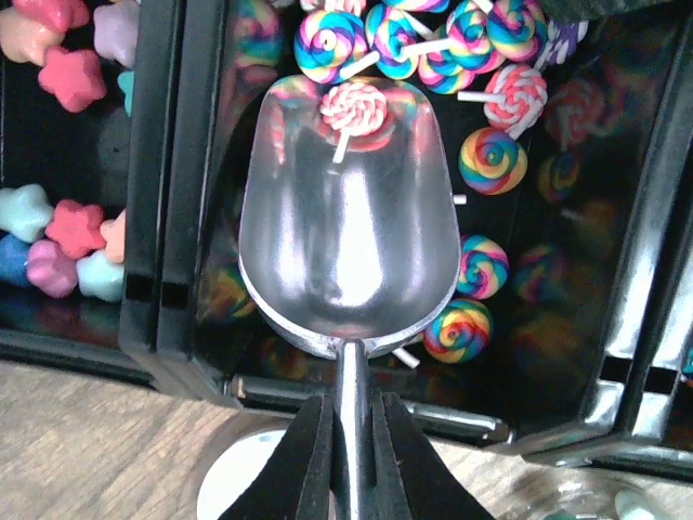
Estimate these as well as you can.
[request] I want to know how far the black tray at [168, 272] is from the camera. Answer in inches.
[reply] 4.2 inches
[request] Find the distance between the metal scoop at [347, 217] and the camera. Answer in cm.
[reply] 11.9 centimetres
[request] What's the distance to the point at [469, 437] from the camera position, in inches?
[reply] 5.9 inches
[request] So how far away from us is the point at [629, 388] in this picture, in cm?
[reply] 10.5 centimetres
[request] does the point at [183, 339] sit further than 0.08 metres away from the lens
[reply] yep
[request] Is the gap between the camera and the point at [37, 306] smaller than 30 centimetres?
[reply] yep
